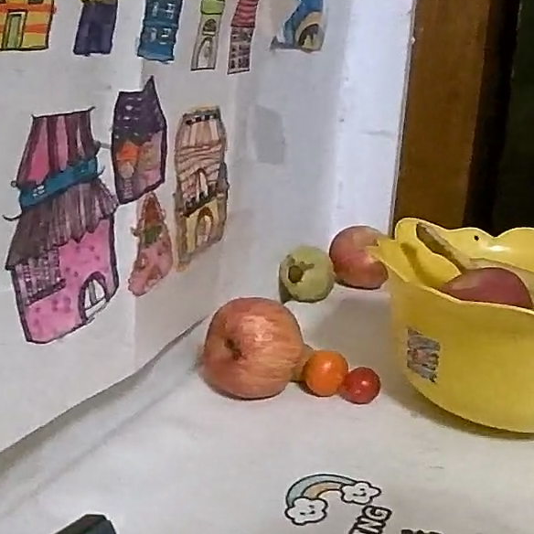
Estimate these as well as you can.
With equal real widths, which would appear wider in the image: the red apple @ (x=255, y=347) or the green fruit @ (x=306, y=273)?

The red apple.

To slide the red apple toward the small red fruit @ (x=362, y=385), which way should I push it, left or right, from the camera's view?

Right.

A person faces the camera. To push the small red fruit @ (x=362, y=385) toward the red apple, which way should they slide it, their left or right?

Right.

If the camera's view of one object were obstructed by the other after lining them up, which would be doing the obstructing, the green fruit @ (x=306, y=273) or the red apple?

The red apple.

